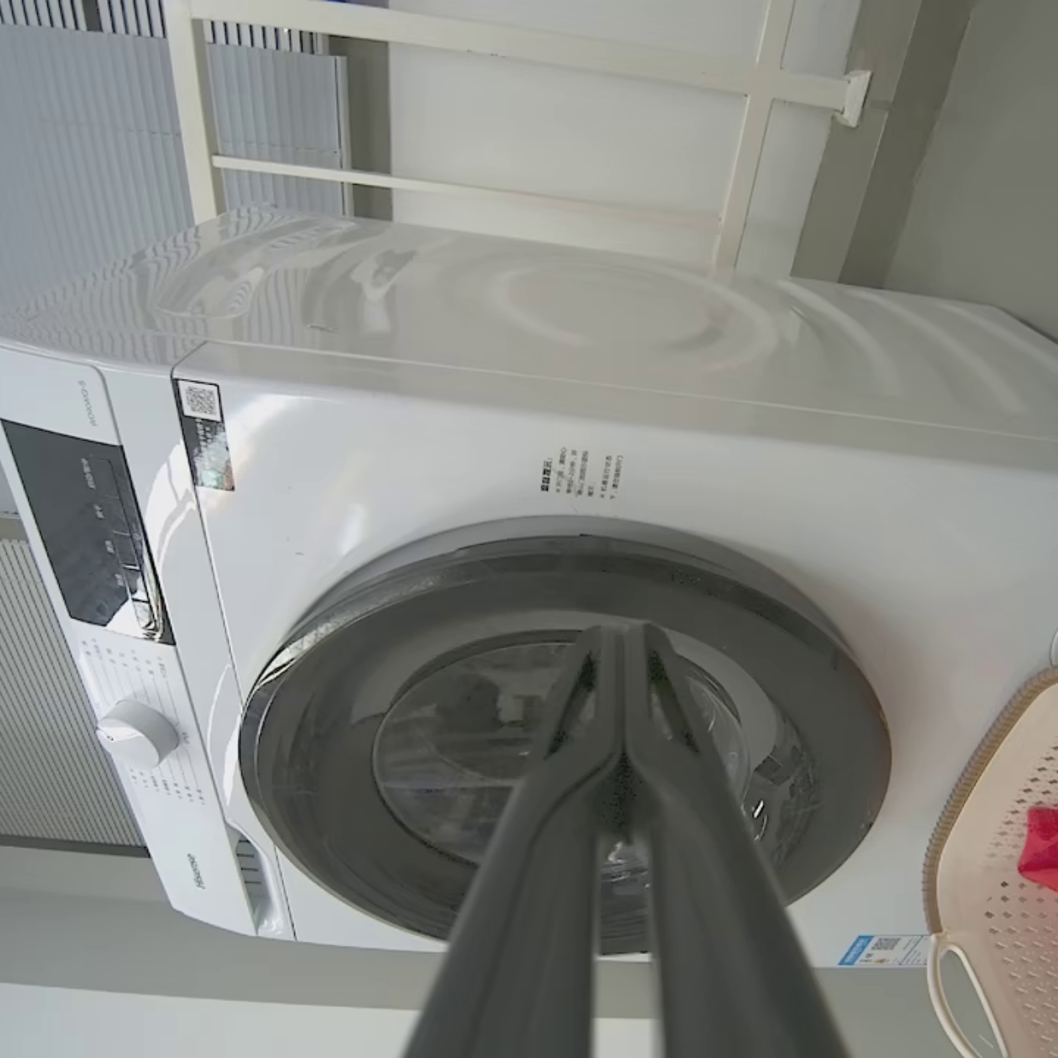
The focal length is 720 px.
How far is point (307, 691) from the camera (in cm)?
48.4
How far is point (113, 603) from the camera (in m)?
0.505
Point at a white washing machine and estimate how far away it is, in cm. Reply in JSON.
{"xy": [396, 450], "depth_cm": 43.3}
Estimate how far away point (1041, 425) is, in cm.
48.3
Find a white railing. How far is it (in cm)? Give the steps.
Location: (754, 78)
Opposite edges: (182, 135), (764, 135)
Apparent span = 764 - 182 = 582 px
True span ≈ 85.4 cm
Depth = focal length * true span / apparent span = 720 * 85.4 / 582 = 105.6 cm
